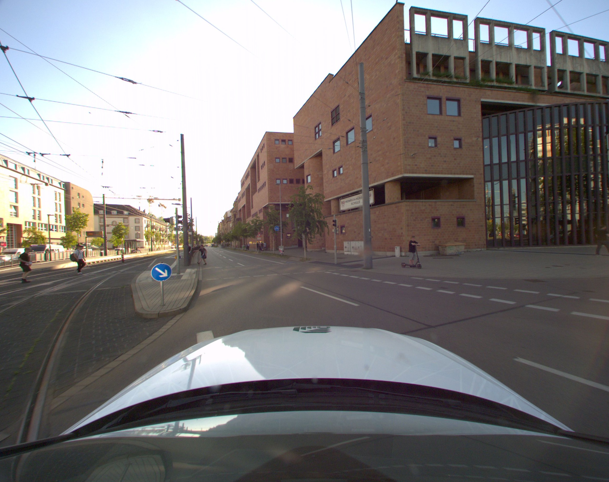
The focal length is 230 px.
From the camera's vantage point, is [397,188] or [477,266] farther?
[397,188]

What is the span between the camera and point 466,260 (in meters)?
14.6

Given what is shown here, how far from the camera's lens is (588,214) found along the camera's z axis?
18.5 metres

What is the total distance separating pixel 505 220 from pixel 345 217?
14073 mm

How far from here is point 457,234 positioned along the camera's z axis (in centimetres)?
1911

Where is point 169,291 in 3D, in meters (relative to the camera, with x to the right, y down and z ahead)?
(-4.57, 1.68, 7.45)

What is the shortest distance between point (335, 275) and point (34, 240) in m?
58.6

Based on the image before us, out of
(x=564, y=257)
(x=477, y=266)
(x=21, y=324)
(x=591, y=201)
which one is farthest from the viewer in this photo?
(x=591, y=201)

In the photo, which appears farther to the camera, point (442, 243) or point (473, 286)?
point (442, 243)

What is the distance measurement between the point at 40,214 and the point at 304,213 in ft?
223

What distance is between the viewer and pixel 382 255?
2039 cm

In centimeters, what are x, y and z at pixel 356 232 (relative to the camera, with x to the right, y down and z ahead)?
(494, -77, 2350)

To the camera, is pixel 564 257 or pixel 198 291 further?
pixel 564 257

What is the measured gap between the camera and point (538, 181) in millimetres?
18911

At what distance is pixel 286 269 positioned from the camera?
15137mm

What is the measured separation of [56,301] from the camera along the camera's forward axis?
7333mm

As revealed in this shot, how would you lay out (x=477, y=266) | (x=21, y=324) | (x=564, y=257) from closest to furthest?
(x=21, y=324), (x=477, y=266), (x=564, y=257)

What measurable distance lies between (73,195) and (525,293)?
92086mm

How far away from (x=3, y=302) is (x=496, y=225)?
32021 mm

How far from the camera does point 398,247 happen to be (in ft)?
60.7

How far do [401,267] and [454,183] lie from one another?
13549mm

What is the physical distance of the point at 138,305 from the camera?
19.4 ft

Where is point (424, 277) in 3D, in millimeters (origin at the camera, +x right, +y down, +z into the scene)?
(5029, 1602, 9909)
